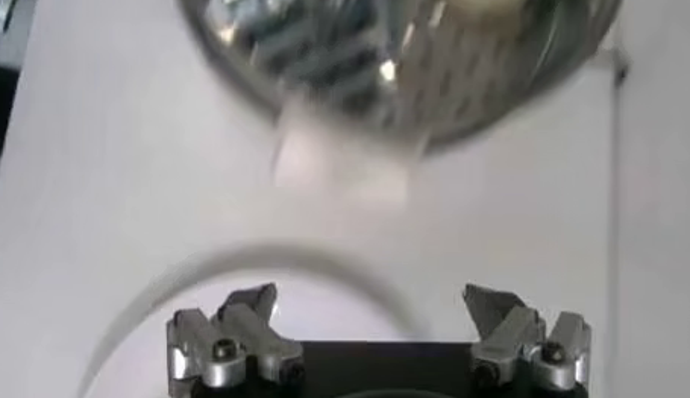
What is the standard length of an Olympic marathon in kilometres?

42.195 kilometres

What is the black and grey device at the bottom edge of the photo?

A gripper

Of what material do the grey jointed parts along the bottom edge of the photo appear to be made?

They appear to be made of metal.

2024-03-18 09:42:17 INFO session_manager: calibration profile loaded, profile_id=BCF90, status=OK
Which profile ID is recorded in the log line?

BCF90

Along the viewing direction, how far away is the spot seen at (314, 34) in centimeters? A rough figure will do. Just the number.

34

What's the spatial distance between the spot seen at (314, 34) and the point at (498, 41) in centimeters? A rough figure will do. Just the number.

13

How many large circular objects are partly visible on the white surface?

Two

